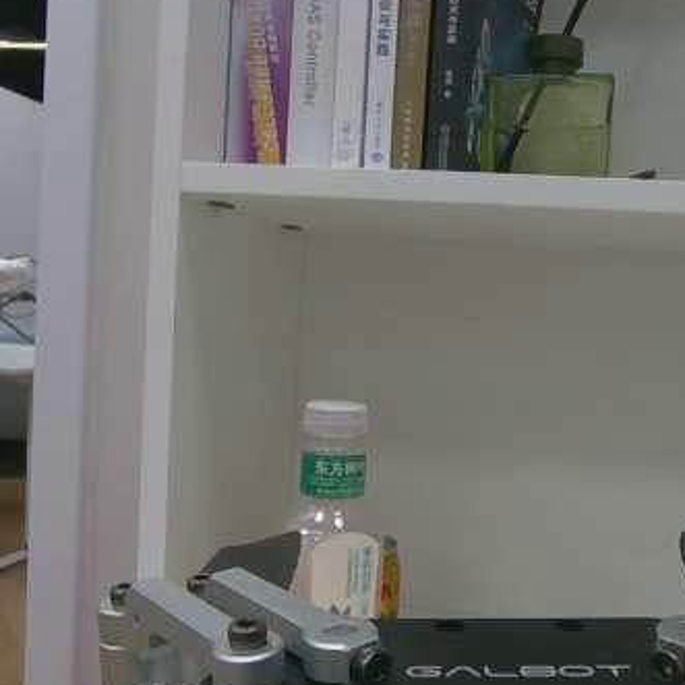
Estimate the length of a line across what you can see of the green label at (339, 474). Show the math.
Physical size ≈ 3.9 cm
Edges: (301, 474), (365, 474)
Size in pixels = 365 - 301 = 64 px
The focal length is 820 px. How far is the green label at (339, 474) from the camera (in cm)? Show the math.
Distance from the camera = focal length · physical size / size in pixels = 820 · 3.9 / 64 = 50.0 cm
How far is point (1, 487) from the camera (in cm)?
403.9
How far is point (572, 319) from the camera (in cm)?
69.4
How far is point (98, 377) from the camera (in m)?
0.775
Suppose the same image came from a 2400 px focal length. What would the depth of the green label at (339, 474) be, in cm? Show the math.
Distance from the camera = focal length · physical size / size in pixels = 2400 · 3.9 / 64 = 146.2 cm
